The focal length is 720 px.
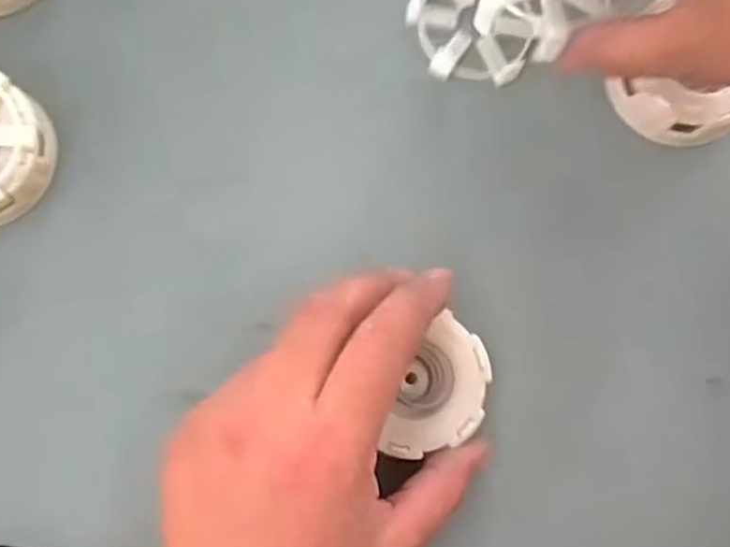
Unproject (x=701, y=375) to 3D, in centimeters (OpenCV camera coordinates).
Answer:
(14.1, 4.4, 32.6)

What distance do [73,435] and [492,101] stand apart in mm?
230

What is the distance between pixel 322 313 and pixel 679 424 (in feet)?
0.555

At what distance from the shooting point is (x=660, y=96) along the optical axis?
31.5 cm

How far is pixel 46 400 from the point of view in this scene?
29.0 cm

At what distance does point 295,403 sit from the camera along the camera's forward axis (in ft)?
0.773

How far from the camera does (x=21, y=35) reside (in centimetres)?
30.1

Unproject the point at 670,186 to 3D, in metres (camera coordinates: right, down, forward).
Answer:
(0.130, -0.037, 0.333)

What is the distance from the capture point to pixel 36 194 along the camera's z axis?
284 millimetres

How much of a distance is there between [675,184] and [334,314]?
17.2 cm

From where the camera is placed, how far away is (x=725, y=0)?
244 millimetres

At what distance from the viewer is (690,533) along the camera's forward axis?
1.029 feet

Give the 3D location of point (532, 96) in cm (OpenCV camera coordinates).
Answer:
(7.0, -7.7, 32.6)

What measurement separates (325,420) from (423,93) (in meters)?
0.159

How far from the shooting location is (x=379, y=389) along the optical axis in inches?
9.42

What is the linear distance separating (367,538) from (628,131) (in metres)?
0.210

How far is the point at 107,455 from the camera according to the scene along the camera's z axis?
285mm
